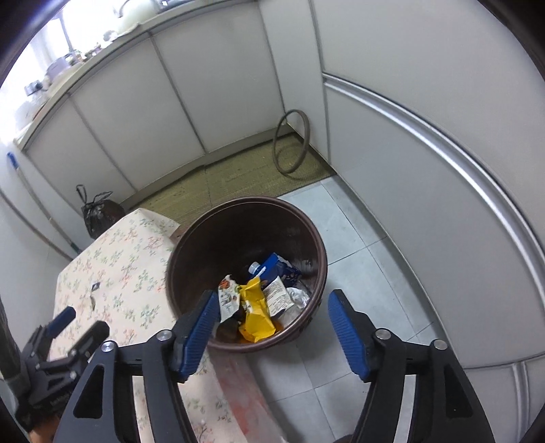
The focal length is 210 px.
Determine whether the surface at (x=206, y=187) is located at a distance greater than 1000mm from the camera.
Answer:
no
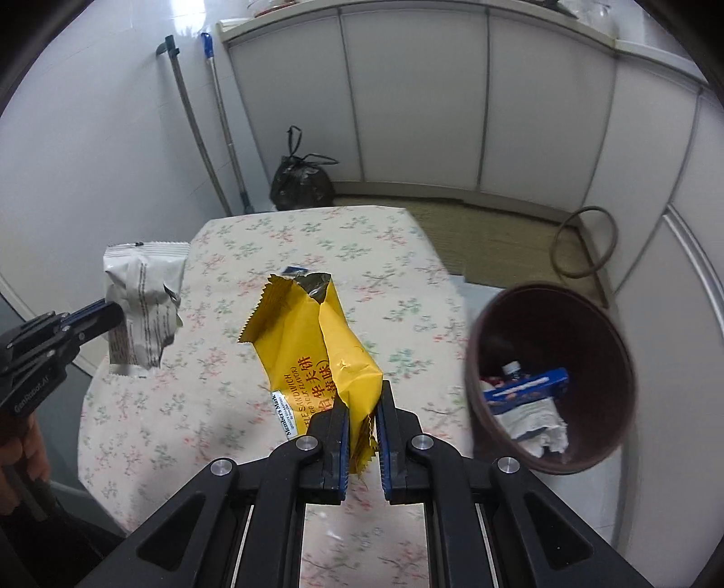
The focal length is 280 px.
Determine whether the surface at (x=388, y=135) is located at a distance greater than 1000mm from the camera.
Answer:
no
